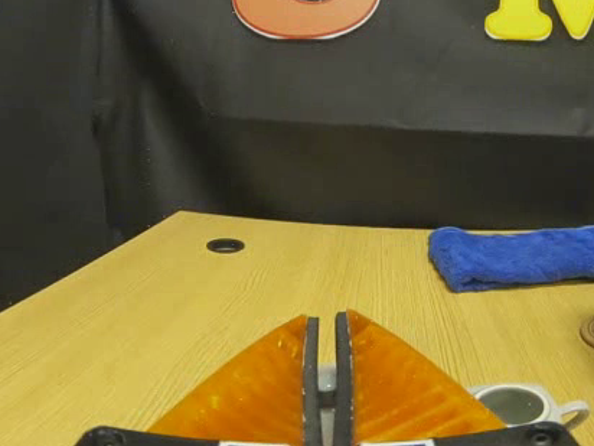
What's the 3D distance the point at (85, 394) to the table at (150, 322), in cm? ~13.4 centimeters
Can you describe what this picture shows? A gripper with orange fingers is over a light wooden table holding a white cup and a folded blue cloth, with a black backdrop behind.
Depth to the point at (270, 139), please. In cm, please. ~78.0 centimeters
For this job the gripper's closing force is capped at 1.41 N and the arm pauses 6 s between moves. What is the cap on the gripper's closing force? 1.41 N
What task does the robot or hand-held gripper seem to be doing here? Reaching for items on a tabletop
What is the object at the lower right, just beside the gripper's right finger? It is a white cup with a handle.
